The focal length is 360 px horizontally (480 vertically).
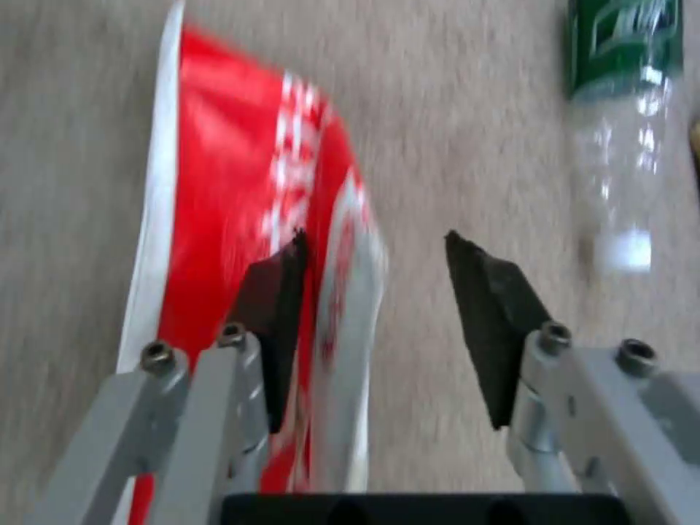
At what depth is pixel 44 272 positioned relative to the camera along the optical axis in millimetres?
108

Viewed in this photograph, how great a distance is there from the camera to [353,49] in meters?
0.16

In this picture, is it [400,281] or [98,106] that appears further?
[400,281]

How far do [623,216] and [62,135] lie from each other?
1.056ft

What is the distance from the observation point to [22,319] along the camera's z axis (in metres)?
0.11

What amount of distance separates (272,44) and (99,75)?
0.202ft

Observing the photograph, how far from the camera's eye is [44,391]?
107 millimetres

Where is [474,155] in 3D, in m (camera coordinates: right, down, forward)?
(0.070, -0.046, 0.202)

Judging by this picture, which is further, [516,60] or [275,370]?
[516,60]

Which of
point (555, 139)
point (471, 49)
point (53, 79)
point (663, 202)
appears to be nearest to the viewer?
point (53, 79)

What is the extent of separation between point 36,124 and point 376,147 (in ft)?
0.41

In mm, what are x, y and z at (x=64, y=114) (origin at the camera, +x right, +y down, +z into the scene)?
(-92, -36, 113)

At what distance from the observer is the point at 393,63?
17.4cm

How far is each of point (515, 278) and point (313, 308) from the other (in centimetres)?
7.5

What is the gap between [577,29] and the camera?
0.796 ft

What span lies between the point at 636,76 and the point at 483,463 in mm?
210

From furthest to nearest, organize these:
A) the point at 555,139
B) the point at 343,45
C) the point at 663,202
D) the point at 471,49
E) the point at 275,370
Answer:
the point at 663,202
the point at 555,139
the point at 471,49
the point at 343,45
the point at 275,370

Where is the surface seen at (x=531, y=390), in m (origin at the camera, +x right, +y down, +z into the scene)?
(0.043, 0.023, 0.084)

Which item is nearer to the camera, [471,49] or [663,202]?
[471,49]

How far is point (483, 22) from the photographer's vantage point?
0.21 metres

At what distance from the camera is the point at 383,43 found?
0.564 feet

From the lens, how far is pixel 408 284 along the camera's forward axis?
0.580 feet
